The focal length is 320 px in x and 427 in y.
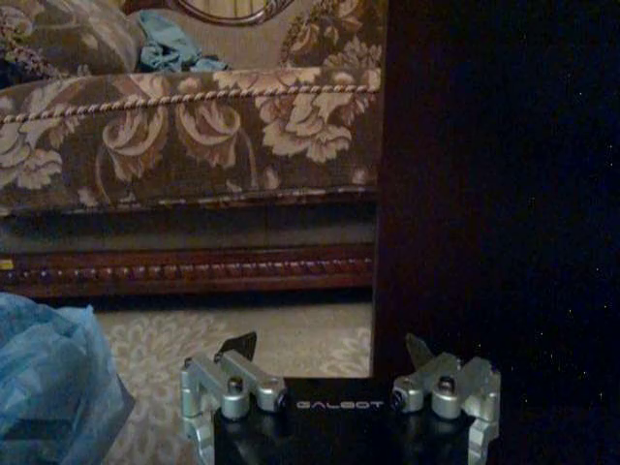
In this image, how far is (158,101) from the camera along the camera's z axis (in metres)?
0.641

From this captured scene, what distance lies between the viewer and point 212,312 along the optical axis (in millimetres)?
875

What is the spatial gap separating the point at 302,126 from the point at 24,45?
669mm

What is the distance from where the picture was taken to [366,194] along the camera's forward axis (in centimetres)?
67.9

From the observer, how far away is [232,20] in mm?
1474

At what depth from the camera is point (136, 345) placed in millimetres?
765

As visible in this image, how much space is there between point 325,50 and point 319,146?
26.19 inches

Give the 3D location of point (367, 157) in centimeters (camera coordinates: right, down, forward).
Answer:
(11.3, -13.0, 66.1)

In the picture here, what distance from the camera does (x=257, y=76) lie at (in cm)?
67.6

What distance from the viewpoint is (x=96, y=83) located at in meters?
0.664

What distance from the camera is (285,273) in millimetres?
791

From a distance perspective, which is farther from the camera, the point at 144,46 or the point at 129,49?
the point at 144,46

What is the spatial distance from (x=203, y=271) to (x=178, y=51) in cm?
85.2

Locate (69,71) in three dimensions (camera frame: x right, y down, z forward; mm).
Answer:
(-611, -316, 778)

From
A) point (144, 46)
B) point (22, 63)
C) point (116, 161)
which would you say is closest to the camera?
point (116, 161)

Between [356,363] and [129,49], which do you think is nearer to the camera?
[356,363]

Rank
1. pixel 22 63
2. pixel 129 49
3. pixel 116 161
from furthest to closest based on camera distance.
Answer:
pixel 129 49, pixel 22 63, pixel 116 161

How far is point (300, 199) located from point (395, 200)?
0.300m

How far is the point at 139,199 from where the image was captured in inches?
26.00

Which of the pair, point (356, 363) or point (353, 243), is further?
point (353, 243)

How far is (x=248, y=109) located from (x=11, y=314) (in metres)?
0.457

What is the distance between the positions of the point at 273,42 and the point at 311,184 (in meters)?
0.986

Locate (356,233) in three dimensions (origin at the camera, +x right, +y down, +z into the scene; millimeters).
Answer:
(106, -11, 792)
